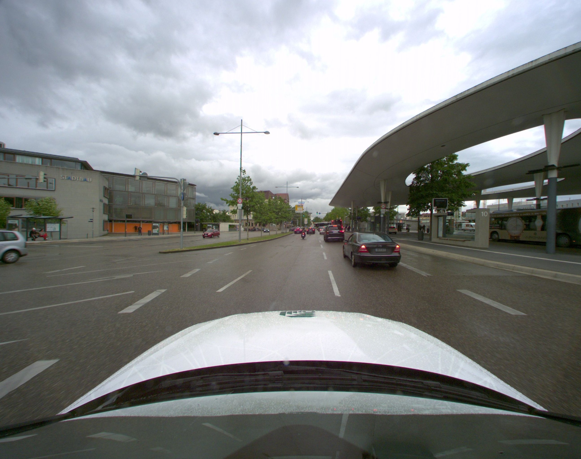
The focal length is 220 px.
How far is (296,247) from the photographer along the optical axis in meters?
17.3

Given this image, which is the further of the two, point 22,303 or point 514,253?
point 514,253

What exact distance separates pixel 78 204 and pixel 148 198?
18.0m

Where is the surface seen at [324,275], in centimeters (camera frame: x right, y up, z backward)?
(99, -155, -726)

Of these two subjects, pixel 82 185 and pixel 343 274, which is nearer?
pixel 343 274

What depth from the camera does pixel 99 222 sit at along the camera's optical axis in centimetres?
3887

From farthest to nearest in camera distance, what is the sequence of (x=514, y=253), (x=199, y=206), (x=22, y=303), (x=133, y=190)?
(x=199, y=206), (x=133, y=190), (x=514, y=253), (x=22, y=303)

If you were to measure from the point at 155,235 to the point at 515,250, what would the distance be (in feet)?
159

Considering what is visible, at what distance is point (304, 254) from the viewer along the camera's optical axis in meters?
13.4

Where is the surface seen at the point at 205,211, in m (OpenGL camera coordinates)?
(-31.06, 5.76, -76.17)

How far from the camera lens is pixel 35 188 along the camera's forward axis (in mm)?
33810

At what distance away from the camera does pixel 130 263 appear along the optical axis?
1034 centimetres

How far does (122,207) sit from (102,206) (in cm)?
1081

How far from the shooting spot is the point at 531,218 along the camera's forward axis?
17.9 m

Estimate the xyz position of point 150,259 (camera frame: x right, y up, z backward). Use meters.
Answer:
(-7.79, -1.65, -11.74)

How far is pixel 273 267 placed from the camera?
29.1ft

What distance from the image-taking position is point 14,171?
32.8 metres

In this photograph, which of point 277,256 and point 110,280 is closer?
point 110,280

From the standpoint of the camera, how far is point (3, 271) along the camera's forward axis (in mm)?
8426

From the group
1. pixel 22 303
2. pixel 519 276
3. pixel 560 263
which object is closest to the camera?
pixel 22 303

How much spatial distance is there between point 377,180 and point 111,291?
27852 millimetres

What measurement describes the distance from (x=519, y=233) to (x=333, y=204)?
44.7 m

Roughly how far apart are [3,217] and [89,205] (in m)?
11.1
